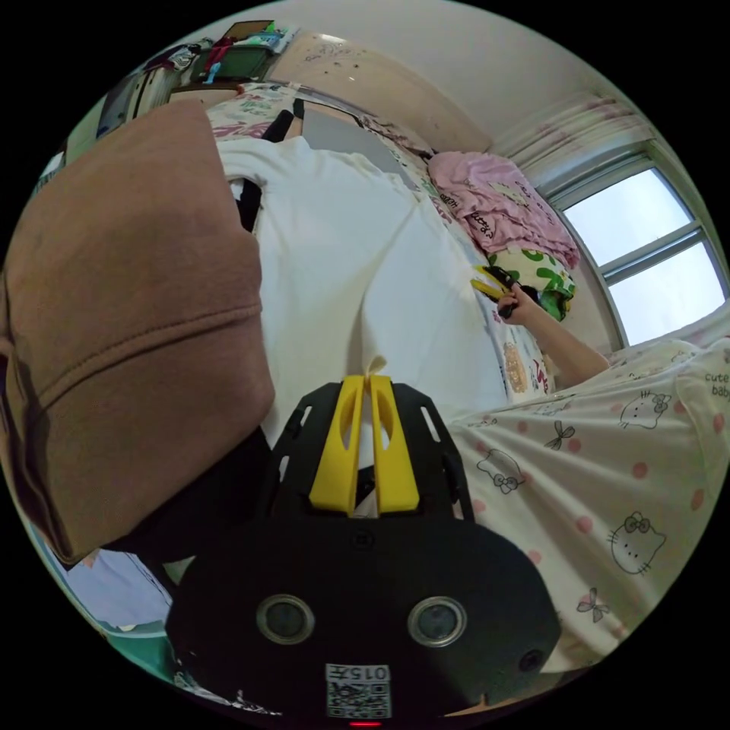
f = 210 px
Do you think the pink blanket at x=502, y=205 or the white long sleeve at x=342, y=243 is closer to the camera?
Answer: the white long sleeve
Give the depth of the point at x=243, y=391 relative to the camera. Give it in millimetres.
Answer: 108 millimetres
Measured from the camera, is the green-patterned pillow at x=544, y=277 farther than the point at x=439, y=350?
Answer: yes
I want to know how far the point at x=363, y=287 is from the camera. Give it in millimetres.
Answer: 294 millimetres
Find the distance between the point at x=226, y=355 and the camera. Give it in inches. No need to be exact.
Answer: 4 inches
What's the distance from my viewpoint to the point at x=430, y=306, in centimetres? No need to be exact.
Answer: 38 centimetres
